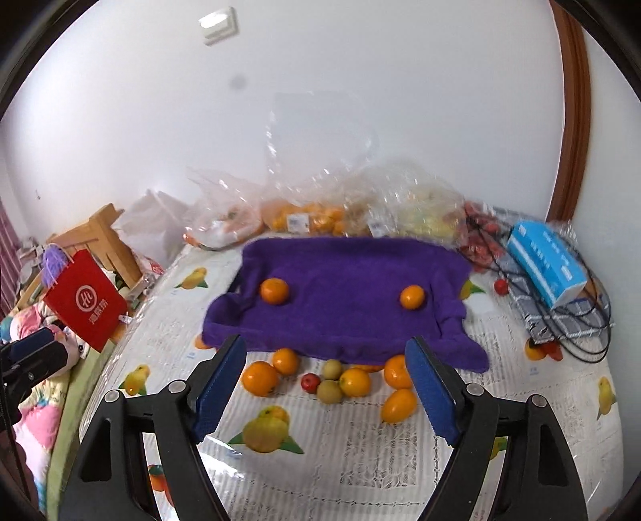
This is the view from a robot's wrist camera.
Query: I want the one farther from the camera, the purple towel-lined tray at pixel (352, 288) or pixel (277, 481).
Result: purple towel-lined tray at pixel (352, 288)
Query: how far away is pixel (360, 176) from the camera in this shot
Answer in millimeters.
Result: 375
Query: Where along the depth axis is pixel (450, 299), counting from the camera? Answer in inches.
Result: 11.5
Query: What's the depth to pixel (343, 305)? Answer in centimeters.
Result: 35.5
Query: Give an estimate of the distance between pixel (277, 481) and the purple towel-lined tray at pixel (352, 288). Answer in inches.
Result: 11.3
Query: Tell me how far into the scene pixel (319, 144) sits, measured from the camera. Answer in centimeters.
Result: 33.4
